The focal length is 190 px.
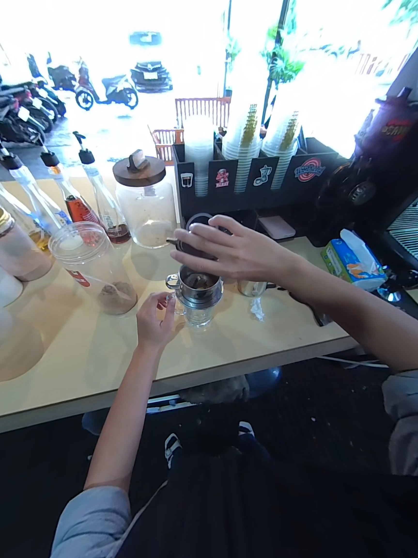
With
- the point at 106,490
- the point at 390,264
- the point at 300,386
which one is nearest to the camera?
the point at 106,490

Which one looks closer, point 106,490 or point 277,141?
point 106,490

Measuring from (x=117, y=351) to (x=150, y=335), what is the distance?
0.107 m

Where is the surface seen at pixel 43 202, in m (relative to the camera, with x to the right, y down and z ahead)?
(-0.417, -0.193, 0.488)

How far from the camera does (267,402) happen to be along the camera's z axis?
1218 mm

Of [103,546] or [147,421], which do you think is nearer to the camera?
[103,546]

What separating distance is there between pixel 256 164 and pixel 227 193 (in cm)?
9.2

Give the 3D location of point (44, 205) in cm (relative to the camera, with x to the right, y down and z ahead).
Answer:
(-41.8, -18.6, 49.3)

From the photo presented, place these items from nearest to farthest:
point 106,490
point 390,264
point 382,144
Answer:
point 106,490 < point 382,144 < point 390,264

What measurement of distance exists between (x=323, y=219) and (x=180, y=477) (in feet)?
4.502

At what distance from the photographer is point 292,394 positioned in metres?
1.241

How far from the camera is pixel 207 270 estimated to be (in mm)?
239

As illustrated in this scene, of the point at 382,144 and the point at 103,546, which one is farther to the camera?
the point at 382,144

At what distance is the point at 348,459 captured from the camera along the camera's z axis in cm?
105.5

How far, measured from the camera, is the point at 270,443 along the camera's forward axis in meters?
1.110

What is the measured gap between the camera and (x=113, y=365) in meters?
0.402

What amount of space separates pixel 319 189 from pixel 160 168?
457 mm

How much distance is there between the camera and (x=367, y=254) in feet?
1.565

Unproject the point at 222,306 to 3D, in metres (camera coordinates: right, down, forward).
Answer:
(0.034, 0.069, 0.497)

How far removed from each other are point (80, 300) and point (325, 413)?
58.62 inches

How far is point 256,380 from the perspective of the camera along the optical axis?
126.8cm

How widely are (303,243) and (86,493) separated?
748 mm

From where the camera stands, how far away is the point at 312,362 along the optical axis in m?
1.374
